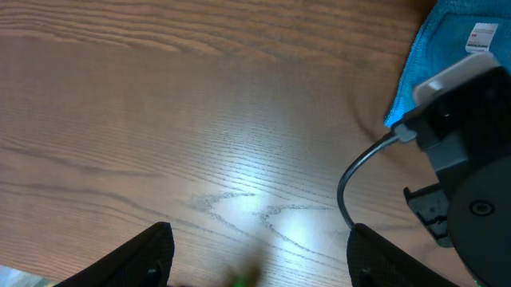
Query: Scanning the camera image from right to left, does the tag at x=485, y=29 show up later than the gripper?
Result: no
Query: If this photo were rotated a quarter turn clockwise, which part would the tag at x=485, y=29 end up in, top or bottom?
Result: bottom
